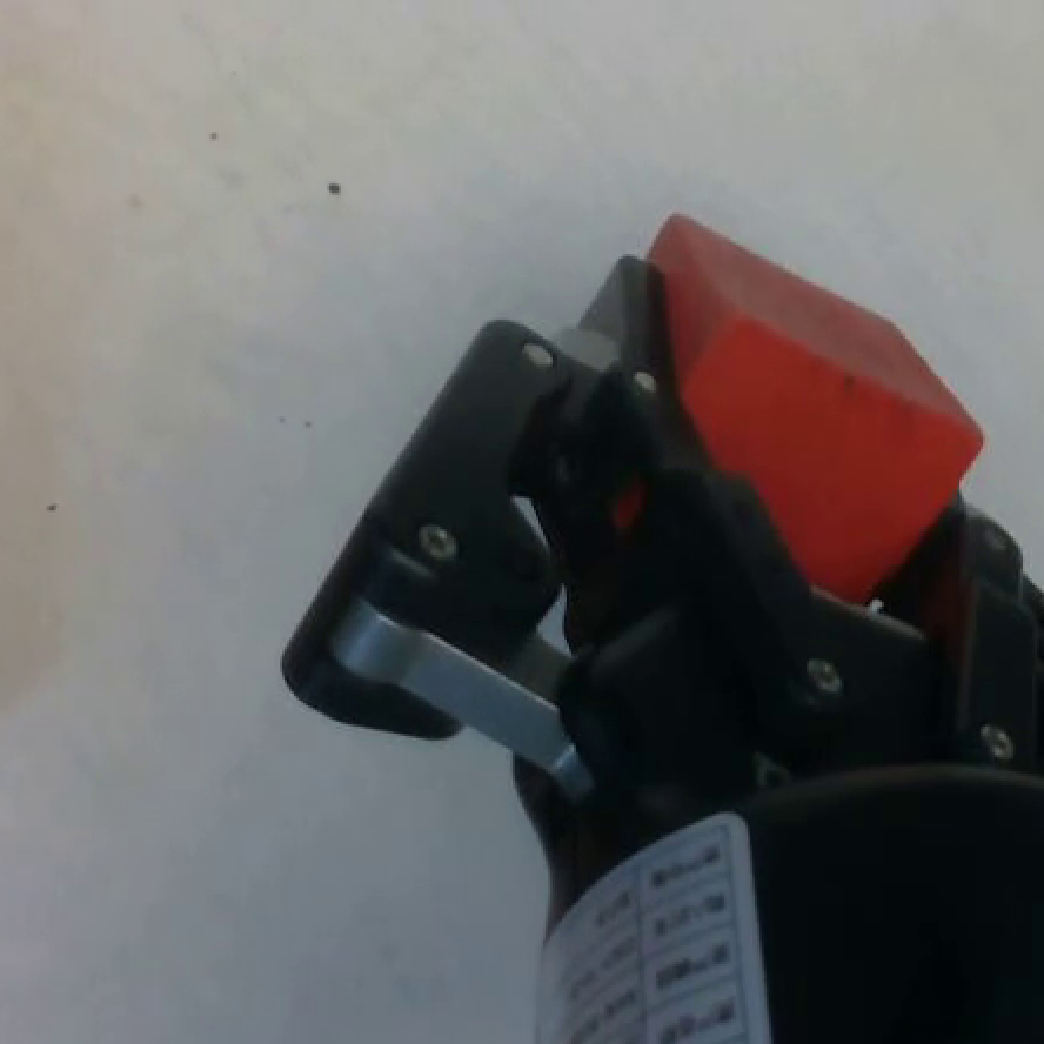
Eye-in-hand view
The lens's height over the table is 0.36 metres.
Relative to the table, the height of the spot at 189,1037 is 0.00 metres.
